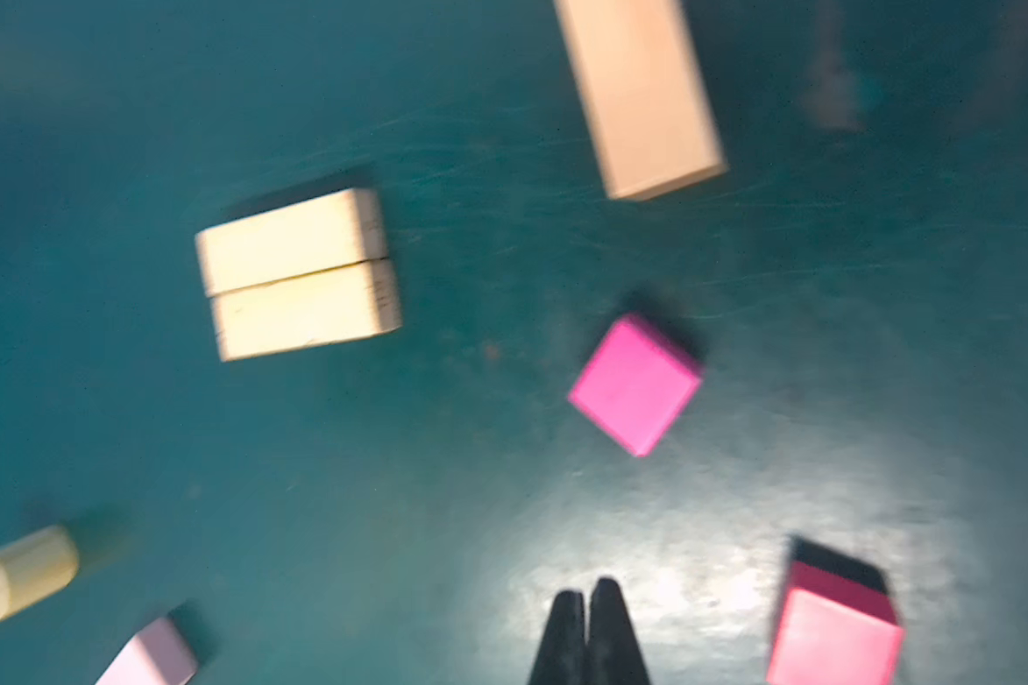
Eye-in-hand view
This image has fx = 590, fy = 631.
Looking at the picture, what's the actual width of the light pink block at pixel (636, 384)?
About 0.031 m, judging by the image.

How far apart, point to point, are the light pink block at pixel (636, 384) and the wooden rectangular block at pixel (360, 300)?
~0.105 m

